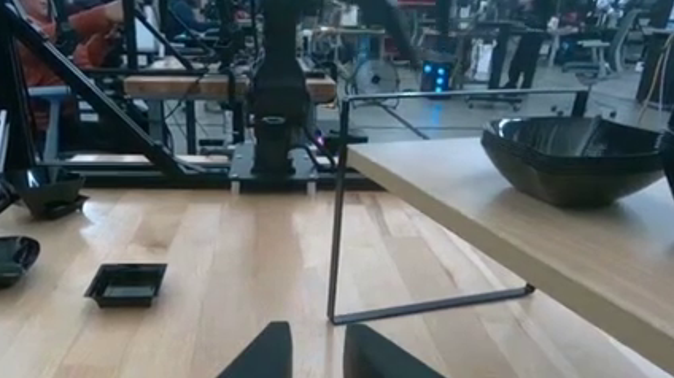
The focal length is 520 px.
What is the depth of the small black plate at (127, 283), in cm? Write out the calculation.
True size ≈ 6.7 cm
Edges: (89, 285), (159, 285)
Apparent size = 159 - 89 = 70 px
Depth = focal length × true size / apparent size = 520 × 6.7 / 70 = 49.8 cm
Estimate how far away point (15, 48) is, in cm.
74.5
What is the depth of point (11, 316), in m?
0.474
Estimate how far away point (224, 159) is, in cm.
87.0
